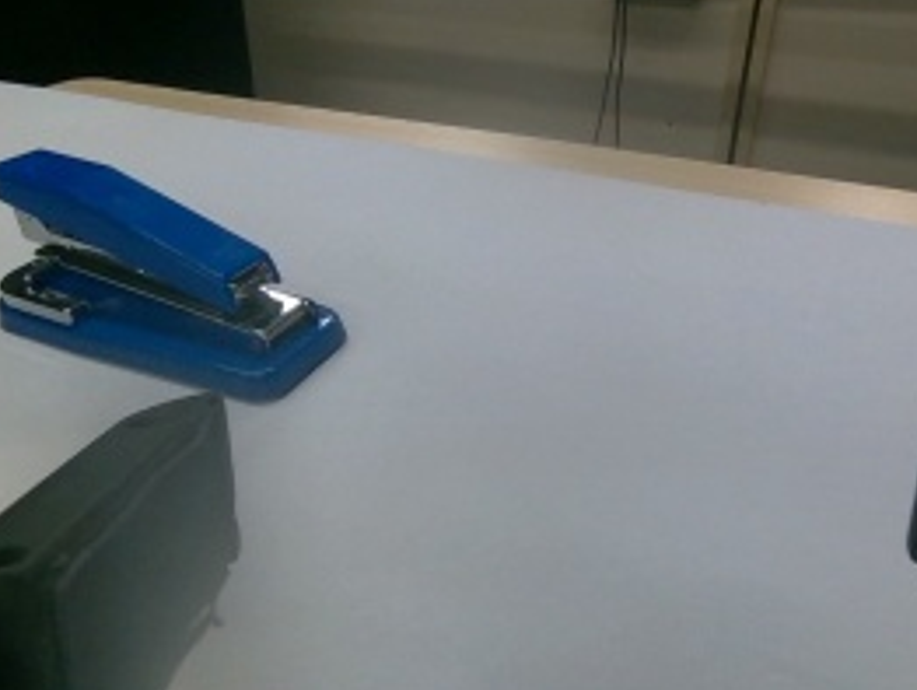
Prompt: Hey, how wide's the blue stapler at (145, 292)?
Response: ~2.2 inches

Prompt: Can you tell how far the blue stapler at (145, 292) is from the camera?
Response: ~10.4 inches

